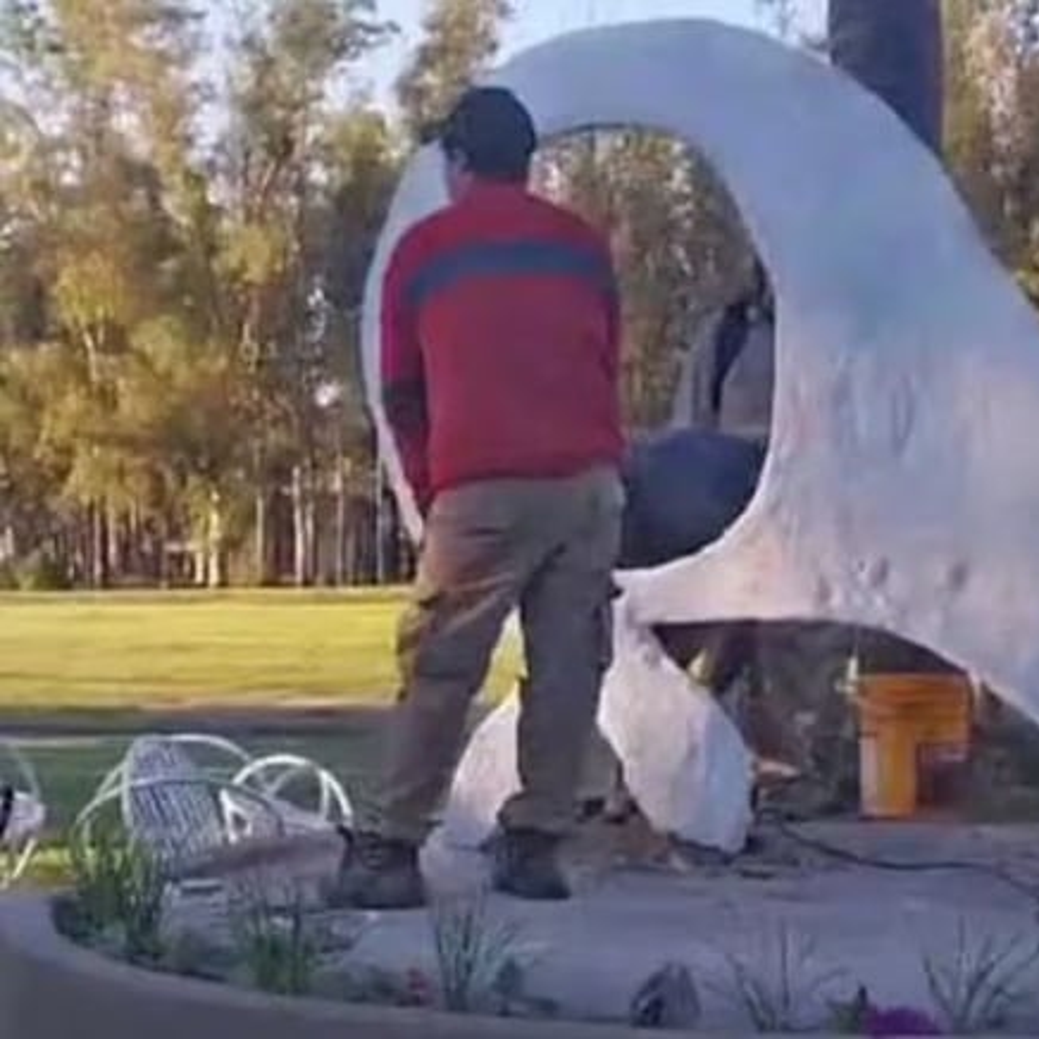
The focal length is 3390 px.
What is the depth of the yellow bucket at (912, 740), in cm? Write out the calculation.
Endpoints: (905, 672), (905, 818)
True span: about 35.3 cm
Span in the image = 818 - 672 = 146 px
Distance from the camera = focal length * true span / span in the image = 3390 * 35.3 / 146 = 819.6 cm
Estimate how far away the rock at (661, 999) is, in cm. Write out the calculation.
Endpoints: (629, 1008), (701, 1008)
True span: about 11.5 cm
Span in the image = 701 - 629 = 72 px
Distance from the camera = focal length * true span / span in the image = 3390 * 11.5 / 72 = 541.5 cm
